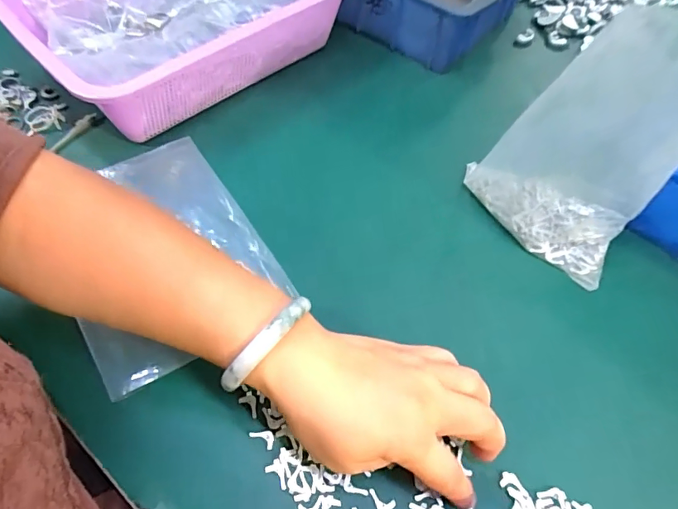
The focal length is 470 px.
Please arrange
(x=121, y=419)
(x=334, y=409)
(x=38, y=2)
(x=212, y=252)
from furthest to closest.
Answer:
1. (x=38, y=2)
2. (x=121, y=419)
3. (x=212, y=252)
4. (x=334, y=409)

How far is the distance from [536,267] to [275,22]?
299mm

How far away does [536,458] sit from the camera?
0.987 feet

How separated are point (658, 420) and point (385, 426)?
0.205 metres

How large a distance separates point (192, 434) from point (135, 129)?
0.260 metres

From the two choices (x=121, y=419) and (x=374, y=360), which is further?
(x=121, y=419)

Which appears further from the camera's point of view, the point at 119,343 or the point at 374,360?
the point at 119,343

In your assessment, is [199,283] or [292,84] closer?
[199,283]

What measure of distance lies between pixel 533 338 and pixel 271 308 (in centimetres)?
20.8

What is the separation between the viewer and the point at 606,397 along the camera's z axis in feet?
1.081

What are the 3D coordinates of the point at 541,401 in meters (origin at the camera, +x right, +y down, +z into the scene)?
(0.134, 0.100, 0.323)

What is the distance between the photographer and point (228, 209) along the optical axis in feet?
1.279

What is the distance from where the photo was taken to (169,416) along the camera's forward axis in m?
0.294

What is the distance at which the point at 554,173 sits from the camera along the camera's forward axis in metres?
0.352

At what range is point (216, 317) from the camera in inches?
9.31

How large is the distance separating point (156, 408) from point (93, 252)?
0.121 metres

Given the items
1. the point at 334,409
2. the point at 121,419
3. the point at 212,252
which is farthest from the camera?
the point at 121,419

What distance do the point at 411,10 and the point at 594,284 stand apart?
0.306 meters

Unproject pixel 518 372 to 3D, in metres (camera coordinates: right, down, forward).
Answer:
(0.123, 0.083, 0.333)

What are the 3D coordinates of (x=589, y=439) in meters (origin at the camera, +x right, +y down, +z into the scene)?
(0.160, 0.121, 0.312)

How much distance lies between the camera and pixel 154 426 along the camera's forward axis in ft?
0.954

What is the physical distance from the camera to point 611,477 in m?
0.300

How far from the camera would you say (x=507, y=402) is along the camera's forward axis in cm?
31.8
